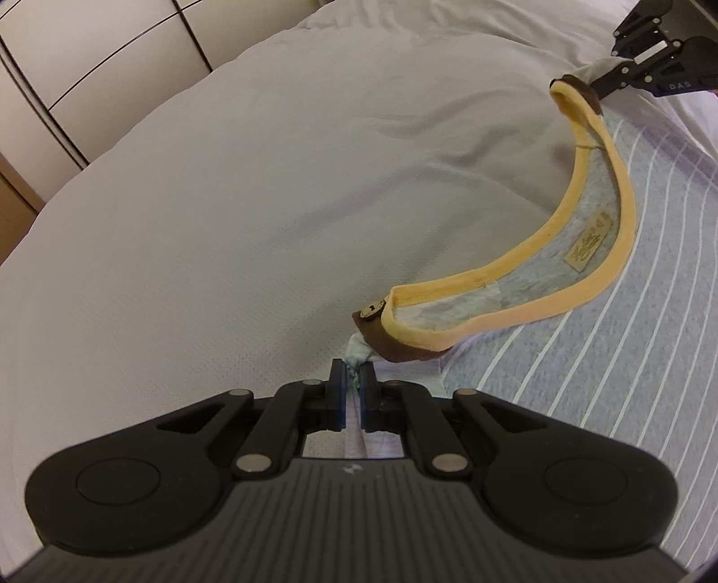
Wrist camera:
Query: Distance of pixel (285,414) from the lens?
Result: 3.3 inches
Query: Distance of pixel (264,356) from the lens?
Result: 8.9 inches
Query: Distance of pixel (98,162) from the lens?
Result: 20.6 inches
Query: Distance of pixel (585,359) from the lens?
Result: 6.4 inches
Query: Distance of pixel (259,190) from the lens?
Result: 12.5 inches
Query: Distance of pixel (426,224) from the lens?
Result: 10.0 inches
